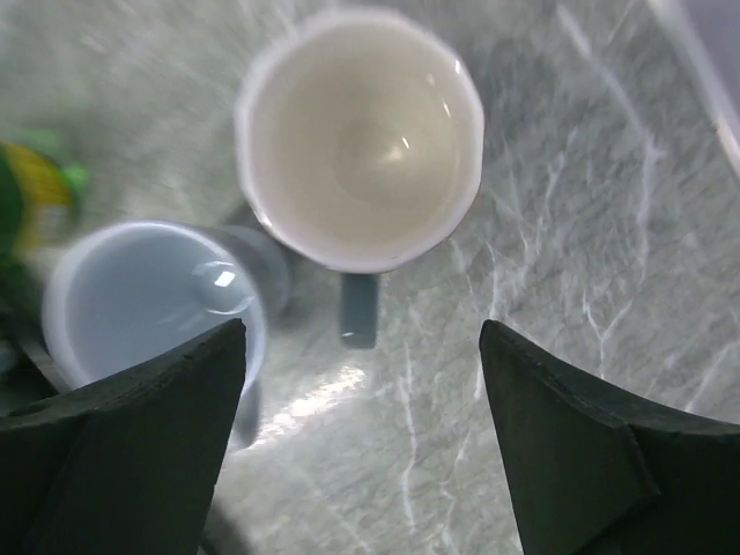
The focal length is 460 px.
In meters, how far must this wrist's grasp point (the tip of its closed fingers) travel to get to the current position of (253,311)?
0.054

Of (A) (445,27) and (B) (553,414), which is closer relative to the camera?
(B) (553,414)

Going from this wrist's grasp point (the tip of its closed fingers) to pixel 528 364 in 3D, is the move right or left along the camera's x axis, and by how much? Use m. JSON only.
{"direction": "right", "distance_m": 0.039}

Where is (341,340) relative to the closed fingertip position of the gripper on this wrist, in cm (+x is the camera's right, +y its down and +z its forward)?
(-1.7, 2.2, 13.0)

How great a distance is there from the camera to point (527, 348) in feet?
0.376

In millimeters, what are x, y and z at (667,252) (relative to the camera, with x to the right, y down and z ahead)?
(171, -13, 266)

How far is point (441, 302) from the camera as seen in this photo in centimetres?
27.4

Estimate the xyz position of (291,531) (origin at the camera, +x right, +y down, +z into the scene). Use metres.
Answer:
(-0.059, 0.173, 0.304)

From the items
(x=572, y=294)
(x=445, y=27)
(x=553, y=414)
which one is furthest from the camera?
(x=572, y=294)

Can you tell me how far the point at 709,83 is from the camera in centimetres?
25.1

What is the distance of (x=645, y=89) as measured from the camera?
9.85 inches

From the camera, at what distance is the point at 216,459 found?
123 millimetres

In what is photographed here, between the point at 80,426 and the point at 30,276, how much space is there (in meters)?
0.268

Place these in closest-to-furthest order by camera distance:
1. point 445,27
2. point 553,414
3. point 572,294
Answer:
point 553,414 < point 445,27 < point 572,294

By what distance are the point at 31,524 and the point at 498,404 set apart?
0.104 meters

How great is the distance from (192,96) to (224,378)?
7.56 inches

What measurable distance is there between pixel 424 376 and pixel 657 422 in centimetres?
22.0

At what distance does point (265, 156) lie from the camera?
154 mm

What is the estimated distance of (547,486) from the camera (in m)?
0.090

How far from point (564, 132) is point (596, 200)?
43 millimetres

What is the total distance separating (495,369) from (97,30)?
10.93 inches

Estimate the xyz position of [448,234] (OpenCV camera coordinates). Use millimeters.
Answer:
(23, -14, 152)

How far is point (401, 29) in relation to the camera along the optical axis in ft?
0.488

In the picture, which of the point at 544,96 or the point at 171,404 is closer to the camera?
the point at 171,404

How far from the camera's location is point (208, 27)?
24.9 cm

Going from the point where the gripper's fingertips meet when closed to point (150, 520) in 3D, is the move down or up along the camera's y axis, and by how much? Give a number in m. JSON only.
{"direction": "down", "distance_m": 0.030}
